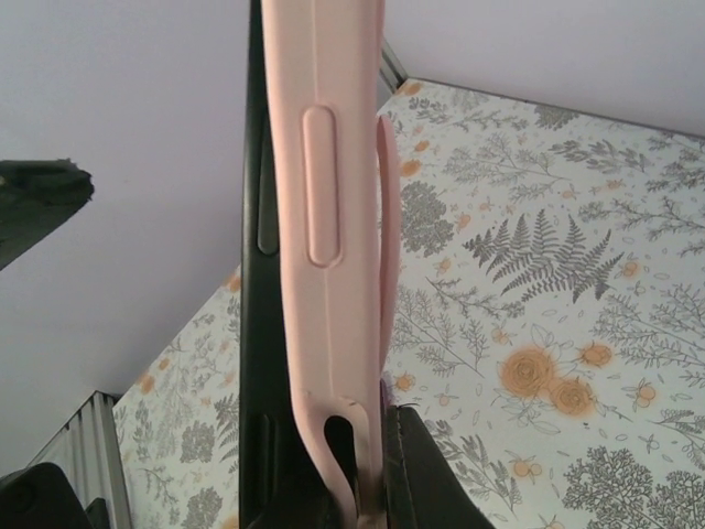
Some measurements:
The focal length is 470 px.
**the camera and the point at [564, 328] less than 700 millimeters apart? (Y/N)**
Y

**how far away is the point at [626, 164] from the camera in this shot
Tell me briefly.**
It's 445 millimeters away.

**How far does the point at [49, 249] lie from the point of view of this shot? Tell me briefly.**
The point at [49, 249] sits about 663 millimeters away.

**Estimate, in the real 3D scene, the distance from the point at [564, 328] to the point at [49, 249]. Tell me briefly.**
Estimated: 664 millimeters.

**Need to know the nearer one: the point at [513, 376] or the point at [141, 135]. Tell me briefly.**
Looks like the point at [513, 376].

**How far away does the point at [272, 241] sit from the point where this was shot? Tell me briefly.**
Roughly 68 millimeters from the viewpoint.

